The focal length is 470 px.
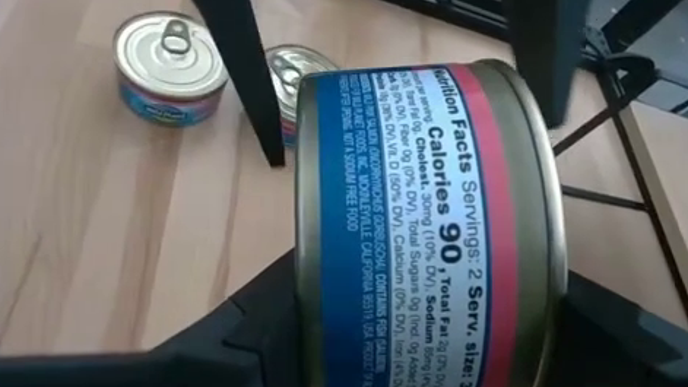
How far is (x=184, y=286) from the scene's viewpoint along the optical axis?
329mm

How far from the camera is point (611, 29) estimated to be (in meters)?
1.86

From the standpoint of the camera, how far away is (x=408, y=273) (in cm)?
7.8

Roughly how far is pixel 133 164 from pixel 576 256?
426 millimetres

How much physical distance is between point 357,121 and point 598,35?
751mm

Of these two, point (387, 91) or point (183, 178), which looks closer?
point (387, 91)

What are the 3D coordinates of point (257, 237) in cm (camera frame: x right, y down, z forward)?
(-6.5, 3.3, 36.5)

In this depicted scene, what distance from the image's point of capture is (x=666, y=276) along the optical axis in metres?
0.52

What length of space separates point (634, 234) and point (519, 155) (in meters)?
0.55

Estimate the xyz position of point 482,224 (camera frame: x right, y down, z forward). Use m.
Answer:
(0.023, 0.005, 0.078)

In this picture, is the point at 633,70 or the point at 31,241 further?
the point at 633,70

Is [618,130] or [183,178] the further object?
[618,130]

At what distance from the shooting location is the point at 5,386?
0.119 ft

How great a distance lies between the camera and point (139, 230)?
13.28 inches

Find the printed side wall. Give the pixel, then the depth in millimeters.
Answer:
[418, 244], 78 millimeters

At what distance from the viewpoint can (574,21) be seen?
11.9 cm

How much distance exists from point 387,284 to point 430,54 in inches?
20.39

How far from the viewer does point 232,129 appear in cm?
40.5
